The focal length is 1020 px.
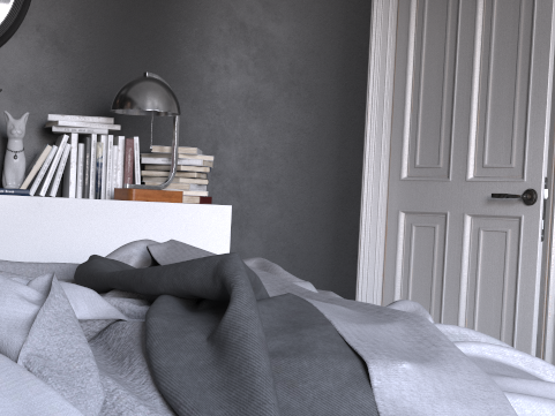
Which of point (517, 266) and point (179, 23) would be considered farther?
point (179, 23)

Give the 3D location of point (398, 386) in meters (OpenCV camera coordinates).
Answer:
(0.17, 0.25, 1.46)

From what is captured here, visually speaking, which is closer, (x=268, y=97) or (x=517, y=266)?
(x=517, y=266)

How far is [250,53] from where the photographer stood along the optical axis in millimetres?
5411

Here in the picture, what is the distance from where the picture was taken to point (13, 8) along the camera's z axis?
4951 millimetres

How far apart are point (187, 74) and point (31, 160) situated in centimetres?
92

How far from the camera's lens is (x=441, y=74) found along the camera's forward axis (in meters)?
5.41

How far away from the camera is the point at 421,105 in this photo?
5.53 m

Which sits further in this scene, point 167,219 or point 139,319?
point 167,219

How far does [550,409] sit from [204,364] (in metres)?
0.53

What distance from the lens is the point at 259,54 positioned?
17.8 ft

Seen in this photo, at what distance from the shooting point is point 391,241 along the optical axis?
5.64 meters

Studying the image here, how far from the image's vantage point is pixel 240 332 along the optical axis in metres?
1.46

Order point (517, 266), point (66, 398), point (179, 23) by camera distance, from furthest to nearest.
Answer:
point (179, 23) → point (517, 266) → point (66, 398)

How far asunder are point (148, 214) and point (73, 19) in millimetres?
1188

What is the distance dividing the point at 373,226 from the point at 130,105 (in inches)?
67.9

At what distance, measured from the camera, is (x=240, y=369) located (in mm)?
1406

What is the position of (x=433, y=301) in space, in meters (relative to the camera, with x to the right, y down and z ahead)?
(0.81, 0.49, 5.37)

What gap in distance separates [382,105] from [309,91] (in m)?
0.43

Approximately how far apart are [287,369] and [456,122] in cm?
396

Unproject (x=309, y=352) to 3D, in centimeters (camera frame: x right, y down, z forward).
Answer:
(5, 21, 152)

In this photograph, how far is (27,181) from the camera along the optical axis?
4.67m

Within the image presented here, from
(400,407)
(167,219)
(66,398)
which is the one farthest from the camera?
(167,219)
